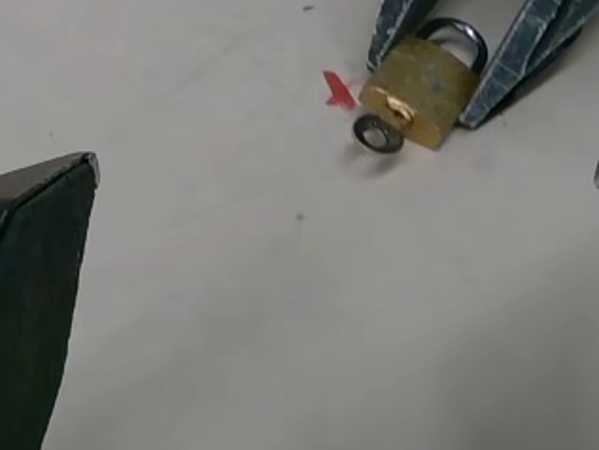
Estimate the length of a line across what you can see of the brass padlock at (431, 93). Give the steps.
Physical size ≈ 2.2 cm
Edges: (381, 64), (459, 110)
Size in the image = √((459 - 381)² + (110 - 64)²) = 91 px
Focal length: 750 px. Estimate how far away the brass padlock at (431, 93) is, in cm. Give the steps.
Depth = focal length × physical size / size in the image = 750 × 2.2 / 91 = 18.1 cm
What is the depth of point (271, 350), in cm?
14.2
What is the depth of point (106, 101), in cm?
19.6
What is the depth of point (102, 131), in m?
0.188
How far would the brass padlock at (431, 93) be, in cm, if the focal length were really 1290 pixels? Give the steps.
Depth = focal length × physical size / size in the image = 1290 × 2.2 / 91 = 31.2 cm
